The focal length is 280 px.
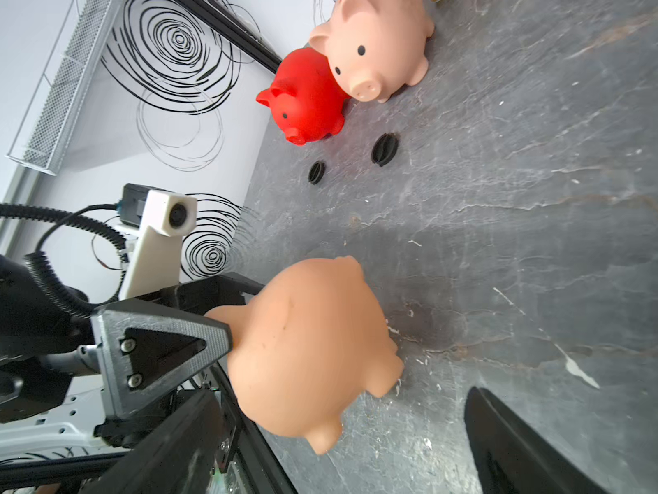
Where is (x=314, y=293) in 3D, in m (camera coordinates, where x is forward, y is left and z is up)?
(0.170, 0.008, -0.027)

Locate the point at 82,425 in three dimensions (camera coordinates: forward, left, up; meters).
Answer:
(0.353, 0.301, -0.203)

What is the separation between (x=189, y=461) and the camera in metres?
0.08

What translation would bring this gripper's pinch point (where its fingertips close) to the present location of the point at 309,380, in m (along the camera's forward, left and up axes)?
(0.063, 0.016, -0.020)

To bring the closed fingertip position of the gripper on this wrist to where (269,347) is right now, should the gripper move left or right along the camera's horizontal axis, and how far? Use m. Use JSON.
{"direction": "left", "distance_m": 0.039}

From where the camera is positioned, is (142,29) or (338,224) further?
(142,29)

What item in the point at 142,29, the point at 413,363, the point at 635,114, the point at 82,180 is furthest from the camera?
the point at 142,29

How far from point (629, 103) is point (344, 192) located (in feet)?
0.85

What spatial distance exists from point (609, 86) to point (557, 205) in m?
0.07

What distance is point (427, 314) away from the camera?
21.6cm

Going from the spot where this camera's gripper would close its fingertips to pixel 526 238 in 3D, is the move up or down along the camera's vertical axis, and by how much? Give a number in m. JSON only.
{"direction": "up", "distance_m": 0.055}

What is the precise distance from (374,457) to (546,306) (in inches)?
6.54

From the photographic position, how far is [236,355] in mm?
171

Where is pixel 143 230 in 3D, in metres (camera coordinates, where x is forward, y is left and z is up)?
(0.214, 0.139, 0.012)

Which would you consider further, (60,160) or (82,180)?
(82,180)

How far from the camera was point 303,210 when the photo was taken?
0.44 meters

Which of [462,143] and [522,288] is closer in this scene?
[522,288]

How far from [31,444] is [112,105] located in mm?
603

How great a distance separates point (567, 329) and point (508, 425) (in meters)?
0.11

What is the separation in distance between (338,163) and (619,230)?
30.8 cm

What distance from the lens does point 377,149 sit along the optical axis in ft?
1.06

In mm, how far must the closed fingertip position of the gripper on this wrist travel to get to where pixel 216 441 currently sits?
45

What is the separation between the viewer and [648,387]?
11.7 centimetres

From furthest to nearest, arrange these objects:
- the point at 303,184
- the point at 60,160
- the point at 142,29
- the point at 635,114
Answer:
the point at 142,29 → the point at 60,160 → the point at 303,184 → the point at 635,114

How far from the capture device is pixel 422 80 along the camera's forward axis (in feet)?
0.97

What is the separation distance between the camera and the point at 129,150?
0.66m

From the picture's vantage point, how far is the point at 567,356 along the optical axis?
0.14 m
